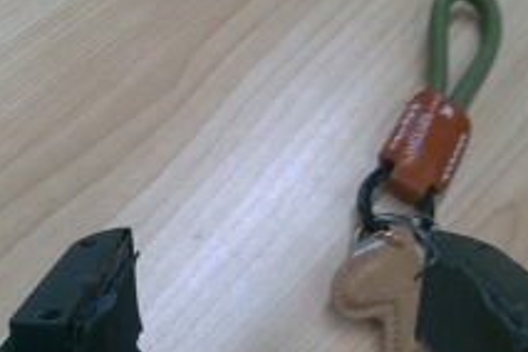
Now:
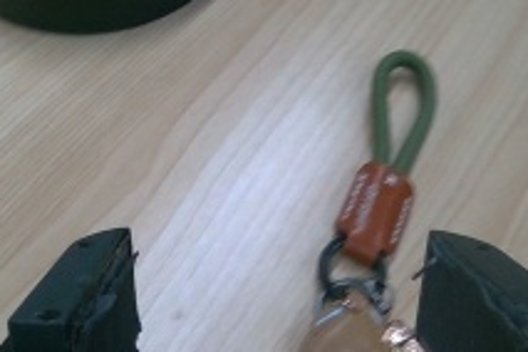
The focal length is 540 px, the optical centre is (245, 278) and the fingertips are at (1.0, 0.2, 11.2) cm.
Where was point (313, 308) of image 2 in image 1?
[350, 241]
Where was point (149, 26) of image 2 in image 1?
out of view
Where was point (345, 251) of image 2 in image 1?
[390, 184]
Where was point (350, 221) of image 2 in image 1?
[399, 150]
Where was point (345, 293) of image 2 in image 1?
[388, 227]
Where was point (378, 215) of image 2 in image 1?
[431, 147]
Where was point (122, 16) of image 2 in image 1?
out of view
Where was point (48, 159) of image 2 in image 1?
[66, 60]
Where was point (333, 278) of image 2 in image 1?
[375, 211]
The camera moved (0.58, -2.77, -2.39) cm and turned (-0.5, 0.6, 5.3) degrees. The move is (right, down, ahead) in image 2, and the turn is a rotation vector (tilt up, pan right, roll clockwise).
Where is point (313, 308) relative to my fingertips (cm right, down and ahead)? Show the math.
Match in image 1: (350, 241)
Lens distortion: small
With the camera's turn undone = (350, 241) rotated by (0.5, -0.6, -5.3) degrees = (340, 227)
Parallax in y = 227 - 308 = -81 px
Pixels from centre = 227 - 278 = -51 px
Depth = (focal length * move down - pixels from centre * move ahead) / parallax = (540 * (-2.77) - (-51) * (-2.39)) / (-81) = (-1495.8 - 121.89) / (-81) = -1617.69 / (-81) = 20.0 cm
Right of the camera = (x - centre x) * depth / focal length = (313 - 245) * 20.0 / 540 = 2.5 cm
Down from the camera = (y - centre y) * depth / focal length = (308 - 278) * 20.0 / 540 = 1.1 cm
From the fingertips = (right, down, depth) - fingertips = (2.5, 1.1, 20.0) - (1.0, 0.2, 11.2) = (1.5, 0.9, 8.8) cm
Is that point where the fingertips would close? no
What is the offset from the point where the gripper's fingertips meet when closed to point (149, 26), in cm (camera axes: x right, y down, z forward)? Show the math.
Match in image 1: out of view, so can't triangulate
Estimated depth ~ 25.3 cm
Right of the camera = (x - centre x) * depth / focal length = (149 - 245) * 25.3 / 540 = -4.5 cm
Down from the camera = (y - centre y) * depth / focal length = (26 - 278) * 25.3 / 540 = -11.8 cm
From the fingertips = (right, down, depth) - fingertips = (-4.5, -11.8, 25.3) - (1.0, 0.2, 11.2) = (-5.5, -12.0, 14.1) cm
Is that point where the fingertips would close? no
